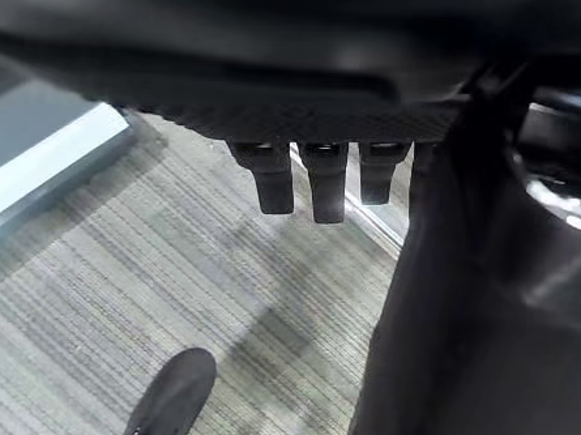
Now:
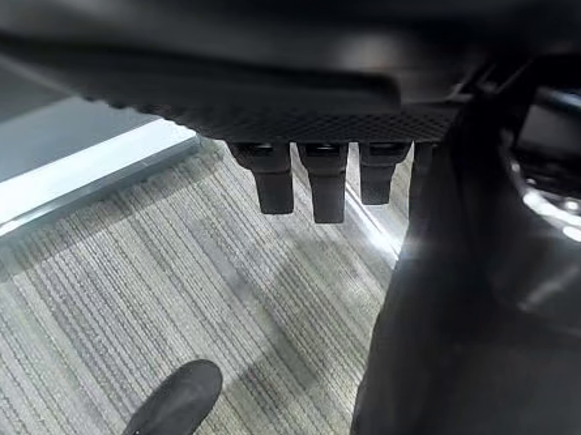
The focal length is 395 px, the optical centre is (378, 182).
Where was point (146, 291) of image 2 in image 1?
[117, 294]
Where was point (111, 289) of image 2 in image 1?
[80, 298]
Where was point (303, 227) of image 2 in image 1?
hidden
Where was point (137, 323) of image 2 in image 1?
[115, 326]
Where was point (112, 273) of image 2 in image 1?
[77, 282]
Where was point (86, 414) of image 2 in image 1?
[84, 422]
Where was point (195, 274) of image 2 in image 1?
[165, 268]
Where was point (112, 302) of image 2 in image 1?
[84, 311]
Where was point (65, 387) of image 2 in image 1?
[56, 401]
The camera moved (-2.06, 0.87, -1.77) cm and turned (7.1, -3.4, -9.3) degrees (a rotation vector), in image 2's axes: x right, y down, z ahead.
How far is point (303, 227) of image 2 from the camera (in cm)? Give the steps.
In image 1: hidden, so can't triangulate
Estimated depth ≈ 62.1 cm
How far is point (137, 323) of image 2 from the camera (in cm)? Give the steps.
In image 1: (115, 326)
Lens distortion: small
Corrected for the turn = (115, 326) rotated by (-7.1, 3.4, 9.3) degrees = (113, 333)
Parallax in x = 113 − 137 = -24 px
Pixels from centre = 113 − 378 = -265 px
Depth = (focal length × move right − pixels from centre × move ahead) ÷ parallax = (395 × (-2.06) − (-265) × (-1.77)) ÷ (-24) = (-813.7 − 469.05) ÷ (-24) = -1282.75 ÷ (-24) = 53.4 cm
